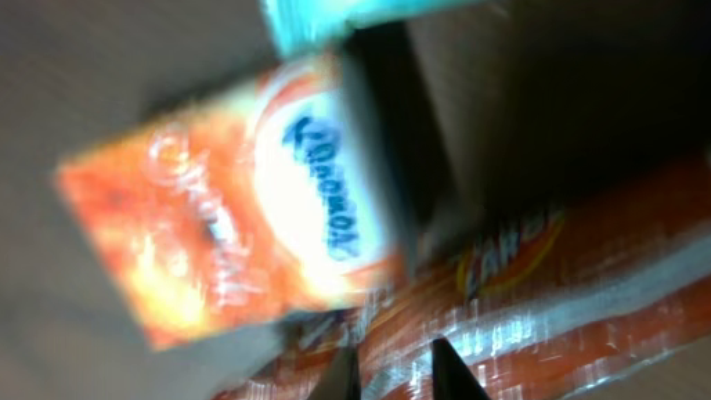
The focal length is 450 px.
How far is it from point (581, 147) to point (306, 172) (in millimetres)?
68

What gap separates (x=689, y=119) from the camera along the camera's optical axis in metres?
0.101

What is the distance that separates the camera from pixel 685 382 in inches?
4.88

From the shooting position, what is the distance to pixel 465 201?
0.119 m

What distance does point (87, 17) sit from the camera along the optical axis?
0.122 m

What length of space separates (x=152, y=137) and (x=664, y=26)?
12.1 centimetres

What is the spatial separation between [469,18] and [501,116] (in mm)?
24

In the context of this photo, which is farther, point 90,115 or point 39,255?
point 39,255

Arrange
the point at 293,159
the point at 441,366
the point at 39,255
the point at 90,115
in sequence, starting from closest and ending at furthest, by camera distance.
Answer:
the point at 441,366, the point at 293,159, the point at 90,115, the point at 39,255

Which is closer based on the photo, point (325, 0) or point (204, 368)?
point (325, 0)

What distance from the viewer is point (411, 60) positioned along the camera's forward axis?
109mm

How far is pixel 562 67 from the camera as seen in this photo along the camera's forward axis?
0.337ft

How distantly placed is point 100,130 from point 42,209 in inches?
1.51

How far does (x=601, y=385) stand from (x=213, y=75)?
0.143 m

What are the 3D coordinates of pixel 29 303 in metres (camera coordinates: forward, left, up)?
(0.165, 0.116, -0.037)

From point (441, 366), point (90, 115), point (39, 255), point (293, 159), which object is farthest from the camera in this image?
point (39, 255)

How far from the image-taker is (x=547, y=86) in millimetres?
105

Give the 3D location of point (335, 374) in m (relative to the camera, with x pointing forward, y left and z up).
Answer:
(0.078, 0.003, -0.031)

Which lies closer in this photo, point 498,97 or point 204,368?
point 498,97

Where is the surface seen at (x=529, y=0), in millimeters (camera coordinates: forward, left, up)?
(100, -39, 45)

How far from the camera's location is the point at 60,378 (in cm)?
17.7

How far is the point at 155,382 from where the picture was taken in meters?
0.167
